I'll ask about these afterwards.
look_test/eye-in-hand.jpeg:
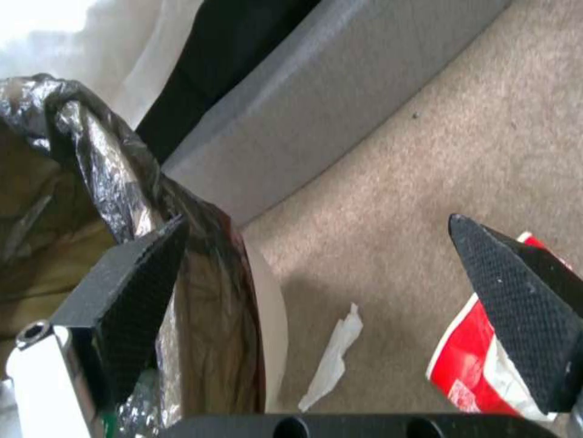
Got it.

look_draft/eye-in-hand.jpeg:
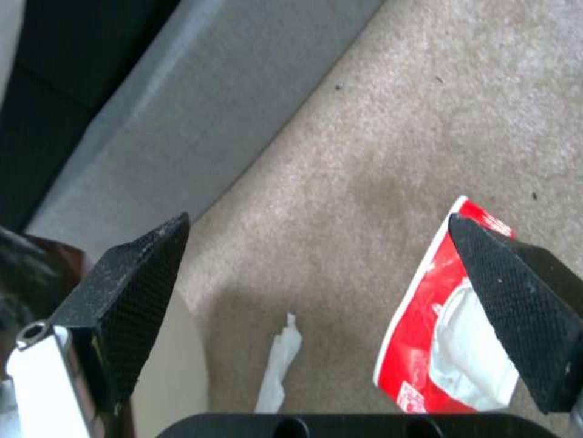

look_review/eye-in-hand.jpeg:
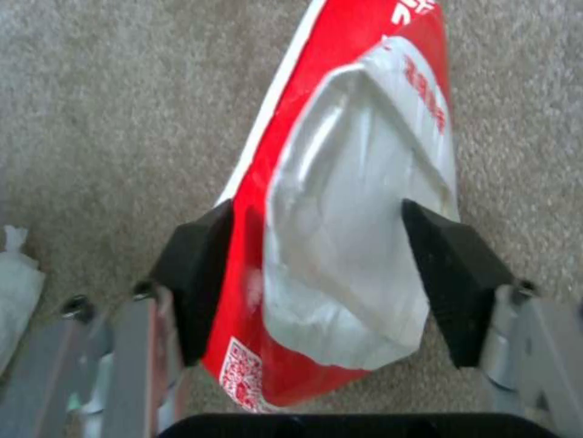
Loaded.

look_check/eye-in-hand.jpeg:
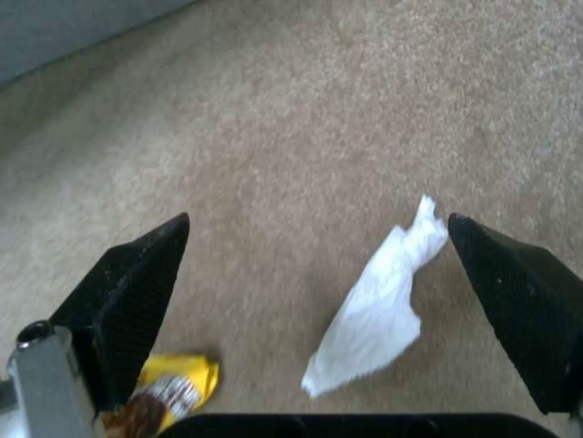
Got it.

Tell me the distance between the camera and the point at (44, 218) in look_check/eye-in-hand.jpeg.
Maybe 12.7 in.
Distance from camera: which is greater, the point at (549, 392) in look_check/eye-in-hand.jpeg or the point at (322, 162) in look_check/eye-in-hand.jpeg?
The point at (322, 162) in look_check/eye-in-hand.jpeg, it's more distant.
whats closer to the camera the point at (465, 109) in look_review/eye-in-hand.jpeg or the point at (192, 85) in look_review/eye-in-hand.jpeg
The point at (465, 109) in look_review/eye-in-hand.jpeg sits closer.
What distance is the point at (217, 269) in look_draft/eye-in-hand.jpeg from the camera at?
18.3 in or so.
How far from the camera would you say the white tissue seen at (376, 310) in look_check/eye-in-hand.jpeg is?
Looks like 8.1 in.
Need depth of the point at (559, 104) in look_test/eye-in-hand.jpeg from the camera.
14.2 in from the camera.
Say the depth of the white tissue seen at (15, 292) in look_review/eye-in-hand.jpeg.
Maybe 6.5 in.
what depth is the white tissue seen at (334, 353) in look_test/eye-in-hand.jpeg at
About 17.1 in.
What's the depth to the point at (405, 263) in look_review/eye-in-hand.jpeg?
It's roughly 5.0 in from the lens.
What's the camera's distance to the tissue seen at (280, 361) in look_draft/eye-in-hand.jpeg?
Roughly 14.4 in from the viewpoint.
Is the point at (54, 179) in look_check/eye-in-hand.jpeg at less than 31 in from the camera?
Yes.
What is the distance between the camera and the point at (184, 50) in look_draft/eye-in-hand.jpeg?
Looks like 11.5 in.
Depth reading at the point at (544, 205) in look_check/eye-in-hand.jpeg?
Roughly 7.9 in from the viewpoint.
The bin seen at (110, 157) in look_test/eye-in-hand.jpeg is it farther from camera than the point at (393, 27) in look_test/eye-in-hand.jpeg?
No.
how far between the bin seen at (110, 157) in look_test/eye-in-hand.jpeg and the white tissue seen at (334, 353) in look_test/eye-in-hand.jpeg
About 14.7 in apart.
